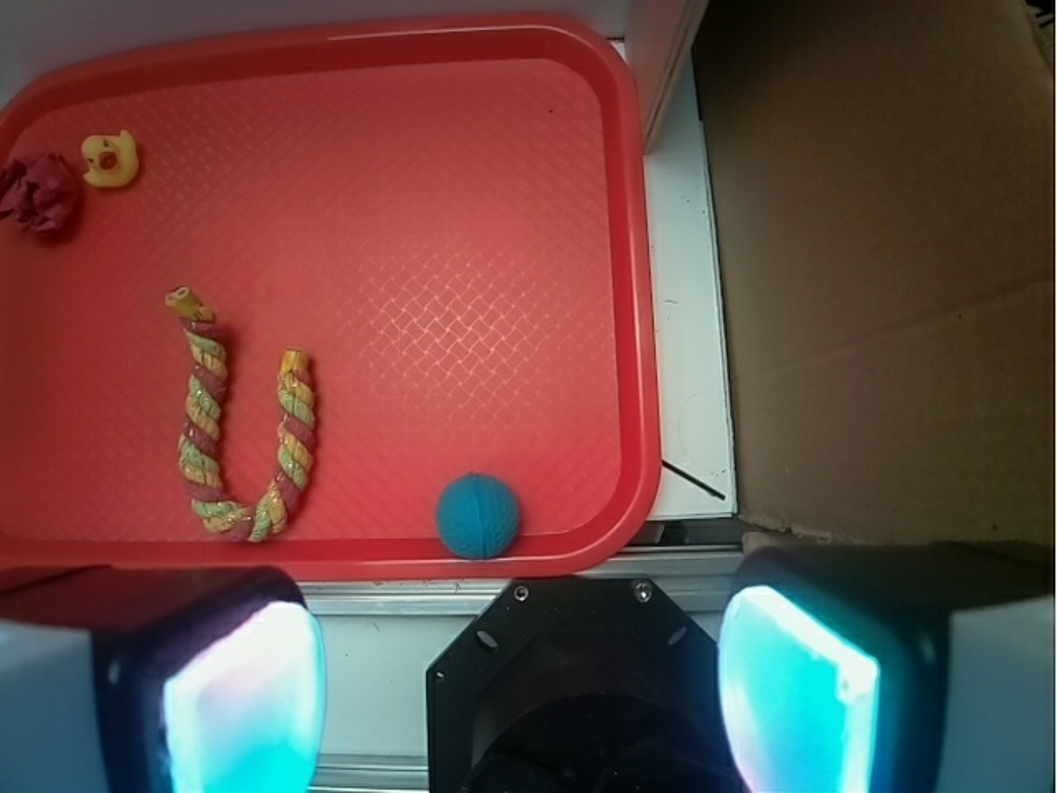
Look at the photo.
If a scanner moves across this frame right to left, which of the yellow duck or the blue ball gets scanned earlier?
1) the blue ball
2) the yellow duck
1) the blue ball
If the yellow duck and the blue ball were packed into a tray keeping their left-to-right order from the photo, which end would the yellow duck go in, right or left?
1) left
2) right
1) left
